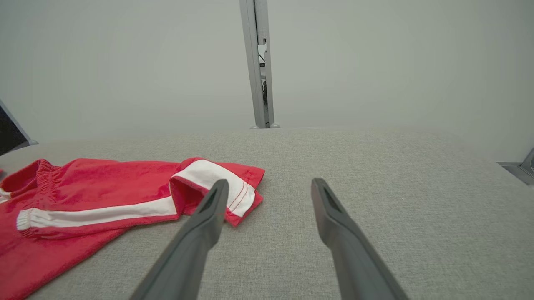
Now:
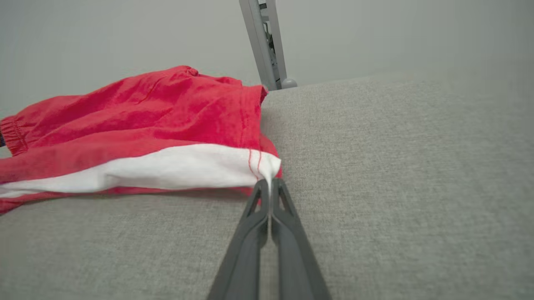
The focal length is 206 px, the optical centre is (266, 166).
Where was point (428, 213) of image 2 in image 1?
[335, 173]
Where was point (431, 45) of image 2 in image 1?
[367, 112]
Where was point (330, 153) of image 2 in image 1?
[300, 154]
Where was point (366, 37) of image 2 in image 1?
[327, 103]
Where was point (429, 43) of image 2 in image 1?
[366, 111]
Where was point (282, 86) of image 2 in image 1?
[270, 127]
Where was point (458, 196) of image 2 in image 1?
[346, 169]
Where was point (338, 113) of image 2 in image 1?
[305, 140]
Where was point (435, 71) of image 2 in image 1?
[354, 126]
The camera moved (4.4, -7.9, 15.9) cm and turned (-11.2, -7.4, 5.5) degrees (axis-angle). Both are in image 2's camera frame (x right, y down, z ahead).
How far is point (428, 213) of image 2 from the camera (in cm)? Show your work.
Same point in image 1: (335, 173)
Lens distortion: small
Without the rotation = (335, 173) rotated by (11.2, 7.4, -5.5) degrees = (366, 123)
Disparity in y = 123 − 213 = -90 px
Pixels from centre = 123 − 166 = -43 px
Depth = (focal length × move down − pixels from centre × move ahead) ÷ disparity = (206 × (-7.9) − (-43) × 15.9) ÷ (-90) = (-1627.4 − (-683.7)) ÷ (-90) = -943.7 ÷ (-90) = 10.5 cm
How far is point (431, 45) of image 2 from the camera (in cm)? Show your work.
Same point in image 1: (367, 112)
Lens distortion: too large to triangulate
Estimated depth ≈ 41.8 cm
